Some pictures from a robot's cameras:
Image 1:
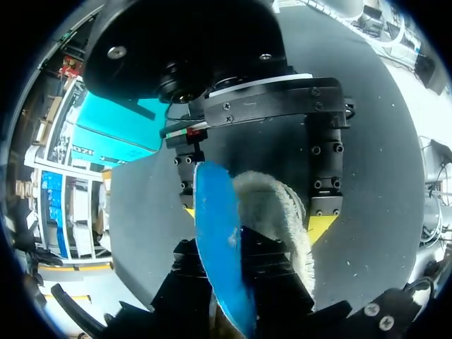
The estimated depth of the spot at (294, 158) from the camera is 15.2 cm.
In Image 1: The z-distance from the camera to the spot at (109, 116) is 16.0 cm.
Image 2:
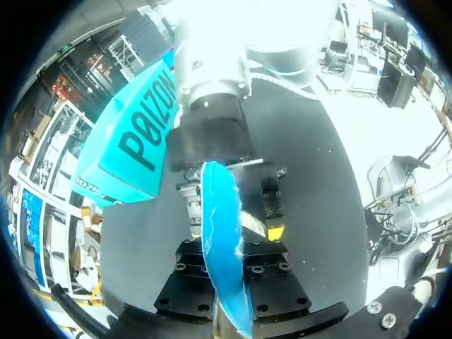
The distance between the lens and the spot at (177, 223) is 26.9 cm.
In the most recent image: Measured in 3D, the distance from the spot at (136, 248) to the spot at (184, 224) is 14.2 cm.
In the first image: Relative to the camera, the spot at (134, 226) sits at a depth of 24.2 cm.
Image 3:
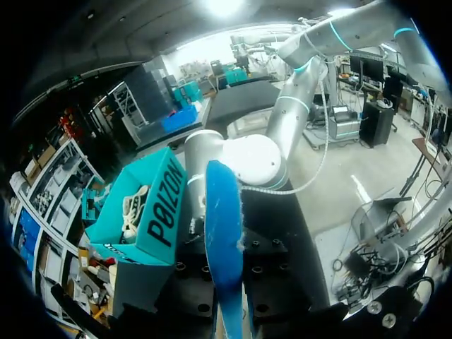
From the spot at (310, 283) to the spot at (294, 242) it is 13.0 cm.
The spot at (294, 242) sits 34.0 cm from the camera.
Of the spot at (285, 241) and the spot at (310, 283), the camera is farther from the spot at (285, 241).
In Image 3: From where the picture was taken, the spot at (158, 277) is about 31.7 cm away.
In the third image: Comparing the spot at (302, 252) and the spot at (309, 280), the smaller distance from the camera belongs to the spot at (309, 280).
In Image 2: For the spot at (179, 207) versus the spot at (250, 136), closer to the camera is the spot at (179, 207).
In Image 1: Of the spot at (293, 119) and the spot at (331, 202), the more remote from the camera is the spot at (293, 119).
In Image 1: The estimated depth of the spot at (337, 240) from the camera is 10.4 cm.
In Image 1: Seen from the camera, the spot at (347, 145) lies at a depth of 12.7 cm.
